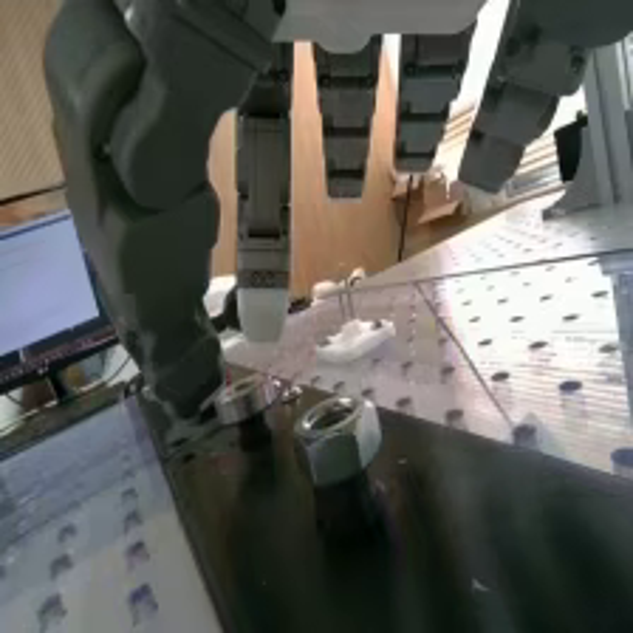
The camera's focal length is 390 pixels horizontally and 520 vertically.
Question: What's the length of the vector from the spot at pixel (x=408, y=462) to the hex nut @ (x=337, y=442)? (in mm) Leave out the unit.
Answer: 28

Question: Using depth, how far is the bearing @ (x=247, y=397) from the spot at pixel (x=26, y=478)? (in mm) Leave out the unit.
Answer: 206

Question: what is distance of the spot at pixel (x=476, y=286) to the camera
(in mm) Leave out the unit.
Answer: 265

